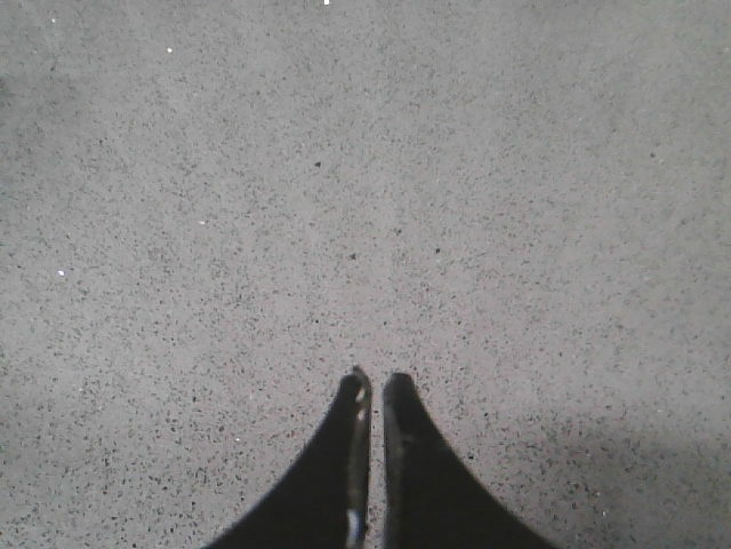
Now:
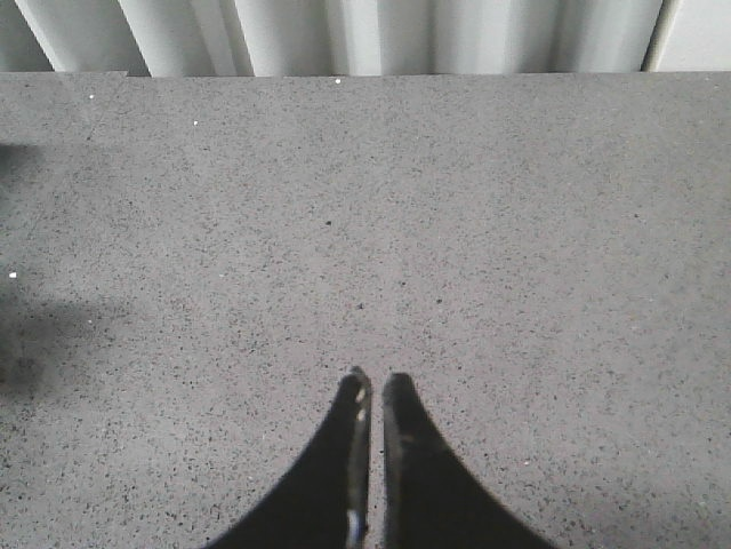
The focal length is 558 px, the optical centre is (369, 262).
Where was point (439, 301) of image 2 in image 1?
[437, 250]
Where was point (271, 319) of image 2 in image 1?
[256, 271]
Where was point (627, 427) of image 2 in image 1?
[636, 385]
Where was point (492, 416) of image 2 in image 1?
[493, 374]
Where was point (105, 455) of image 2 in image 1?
[83, 417]
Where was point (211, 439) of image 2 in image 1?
[195, 399]
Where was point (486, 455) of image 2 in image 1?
[486, 415]
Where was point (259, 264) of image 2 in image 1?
[243, 210]
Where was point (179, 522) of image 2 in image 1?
[164, 486]
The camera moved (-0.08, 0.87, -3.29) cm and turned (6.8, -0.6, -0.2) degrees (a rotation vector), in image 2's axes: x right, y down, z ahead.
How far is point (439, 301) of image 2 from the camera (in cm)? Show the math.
In image 1: (437, 250)
Lens distortion: small
Without the rotation = (437, 250) rotated by (-6.8, 0.6, 0.2) degrees = (443, 317)
Disparity in y = 317 − 301 = 16 px
Pixels from centre = 317 − 262 = 55 px
Depth = (focal length × move down − pixels from centre × move ahead) / disparity = (558 × 0.87 − 55 × (-3.29)) / 16 = (485.46 − (-180.95)) / 16 = 666.41 / 16 = 41.7 cm
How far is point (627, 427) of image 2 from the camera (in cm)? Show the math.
In image 1: (636, 385)
Lens distortion: small
Without the rotation = (636, 385) rotated by (-6.8, 0.6, 0.2) degrees = (652, 458)
Disparity in y = 458 − 427 = 31 px
Pixels from centre = 458 − 262 = 196 px
Depth = (focal length × move down − pixels from centre × move ahead) / disparity = (558 × 0.87 − 196 × (-3.29)) / 31 = (485.46 − (-644.84)) / 31 = 1130.3 / 31 = 36.5 cm
